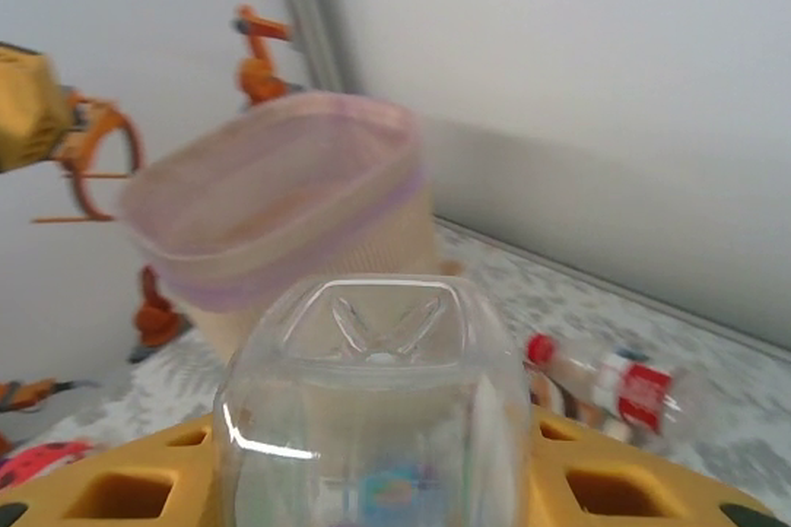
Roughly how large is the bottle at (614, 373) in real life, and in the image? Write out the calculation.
Actual span ≈ 16.3 cm
Opposite edges: (537, 334), (699, 416)
Apparent span = √((699 - 537)² + (416 - 334)²) = 182 px
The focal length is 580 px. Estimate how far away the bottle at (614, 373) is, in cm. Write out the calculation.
Distance from the camera = focal length × actual span / apparent span = 580 × 16.3 / 182 = 51.9 cm
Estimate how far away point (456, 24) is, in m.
0.719
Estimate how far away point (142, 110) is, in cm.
76.8
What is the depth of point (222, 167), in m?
0.605
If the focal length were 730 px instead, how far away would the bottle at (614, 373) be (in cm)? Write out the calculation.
Distance from the camera = focal length × actual span / apparent span = 730 × 16.3 / 182 = 65.4 cm
